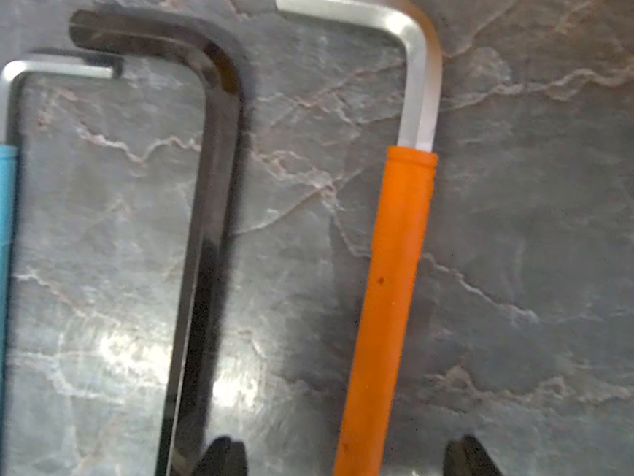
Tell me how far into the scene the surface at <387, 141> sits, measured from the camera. 11.5 cm
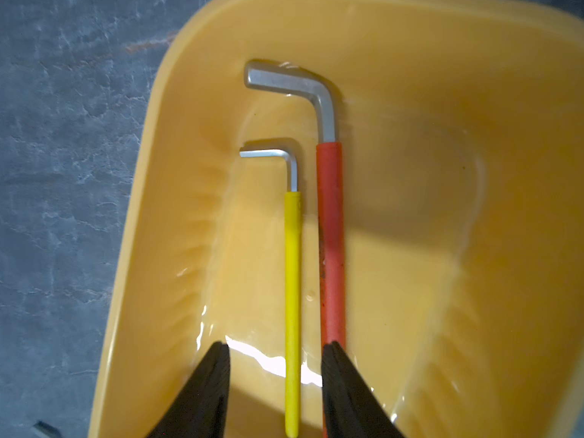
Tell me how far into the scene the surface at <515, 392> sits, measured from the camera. 10.1 cm
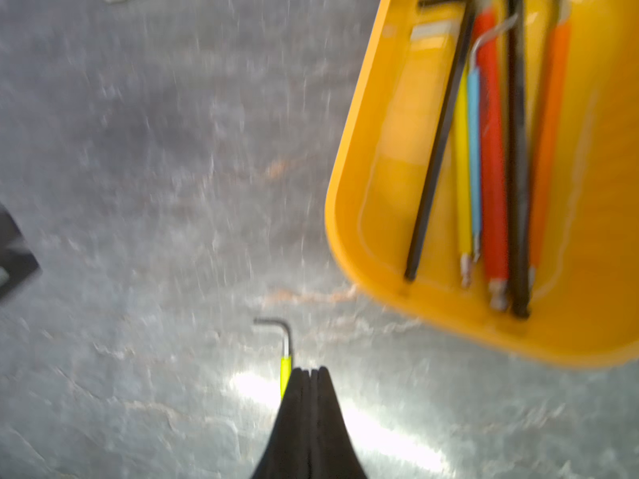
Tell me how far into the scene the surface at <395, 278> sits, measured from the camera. 19.8 cm
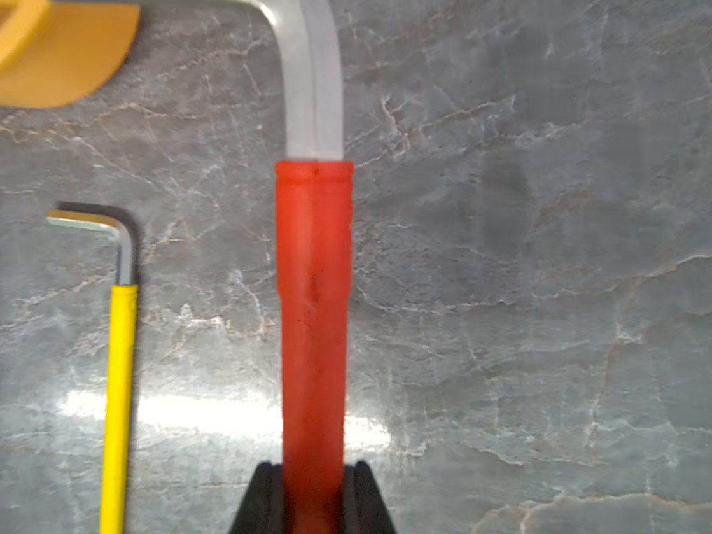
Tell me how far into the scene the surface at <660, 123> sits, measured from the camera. 18.0 cm
